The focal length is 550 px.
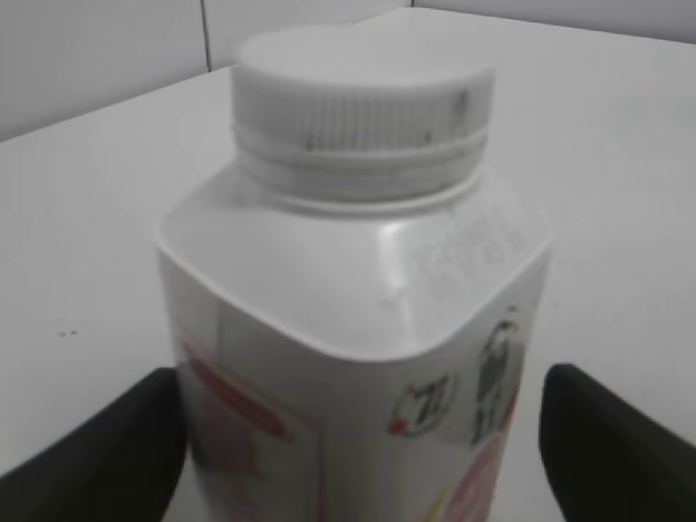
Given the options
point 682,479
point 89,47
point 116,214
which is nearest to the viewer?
point 682,479

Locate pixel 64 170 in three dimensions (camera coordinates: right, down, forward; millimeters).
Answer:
(-185, -59, 360)

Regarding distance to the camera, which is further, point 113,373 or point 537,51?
point 537,51

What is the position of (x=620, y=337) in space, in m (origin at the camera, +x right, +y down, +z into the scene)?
(0.123, 0.034, 0.251)

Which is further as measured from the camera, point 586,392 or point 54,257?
point 54,257

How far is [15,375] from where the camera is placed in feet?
0.74

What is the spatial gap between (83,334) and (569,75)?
502 millimetres

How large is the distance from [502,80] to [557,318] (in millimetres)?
341

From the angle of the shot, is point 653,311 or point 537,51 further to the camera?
point 537,51

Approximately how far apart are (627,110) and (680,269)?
23.4 centimetres

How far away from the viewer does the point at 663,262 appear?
297mm

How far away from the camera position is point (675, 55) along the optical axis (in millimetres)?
607

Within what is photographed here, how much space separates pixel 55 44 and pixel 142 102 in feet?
0.24

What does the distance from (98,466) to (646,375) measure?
0.726 feet

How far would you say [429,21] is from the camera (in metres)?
0.71

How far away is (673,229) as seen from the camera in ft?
1.06

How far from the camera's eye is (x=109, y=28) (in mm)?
434

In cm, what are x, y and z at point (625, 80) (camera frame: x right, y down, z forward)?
(27.0, -17.6, 53.4)

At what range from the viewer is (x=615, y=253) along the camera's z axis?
0.994ft

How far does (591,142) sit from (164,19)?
0.37 metres

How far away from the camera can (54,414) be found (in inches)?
8.30

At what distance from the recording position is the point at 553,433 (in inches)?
4.50

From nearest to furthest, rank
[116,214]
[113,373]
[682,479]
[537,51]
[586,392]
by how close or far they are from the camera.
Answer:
[682,479], [586,392], [113,373], [116,214], [537,51]
